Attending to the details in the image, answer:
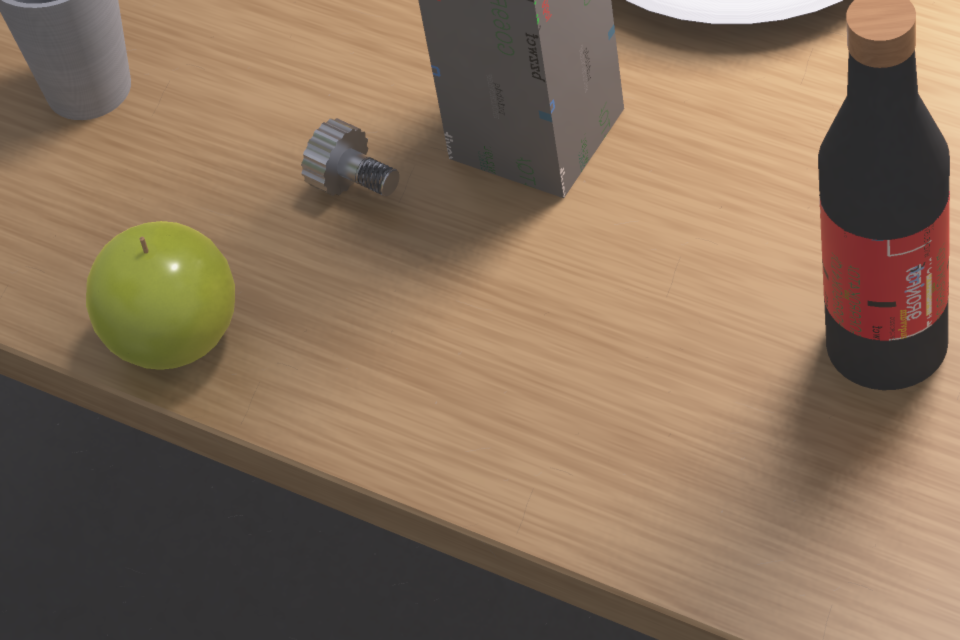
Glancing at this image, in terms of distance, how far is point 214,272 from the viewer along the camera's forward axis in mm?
1437

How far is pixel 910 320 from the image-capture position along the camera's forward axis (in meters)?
1.368

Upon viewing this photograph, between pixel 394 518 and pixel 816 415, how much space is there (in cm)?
21.2

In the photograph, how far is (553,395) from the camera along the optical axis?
1.432 m

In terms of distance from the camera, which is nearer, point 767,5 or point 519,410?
point 519,410

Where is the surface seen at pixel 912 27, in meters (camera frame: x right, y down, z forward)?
(0.186, -0.126, 1.242)

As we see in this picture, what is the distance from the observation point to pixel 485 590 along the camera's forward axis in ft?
8.104

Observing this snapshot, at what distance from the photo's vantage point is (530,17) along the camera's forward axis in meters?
1.407

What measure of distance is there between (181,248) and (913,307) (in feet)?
1.187

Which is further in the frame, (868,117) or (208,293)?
(208,293)

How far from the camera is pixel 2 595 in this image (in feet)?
8.294

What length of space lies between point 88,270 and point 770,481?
38.6 cm

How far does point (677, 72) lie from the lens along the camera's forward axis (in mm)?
1557

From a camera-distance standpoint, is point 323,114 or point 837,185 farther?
point 323,114

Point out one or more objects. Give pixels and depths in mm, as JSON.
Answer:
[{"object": "bolt", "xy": [344, 161], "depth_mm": 1511}]

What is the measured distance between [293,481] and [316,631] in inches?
41.06

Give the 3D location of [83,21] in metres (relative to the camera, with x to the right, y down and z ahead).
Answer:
(-0.210, -0.158, 1.524)

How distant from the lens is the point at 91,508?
8.449ft
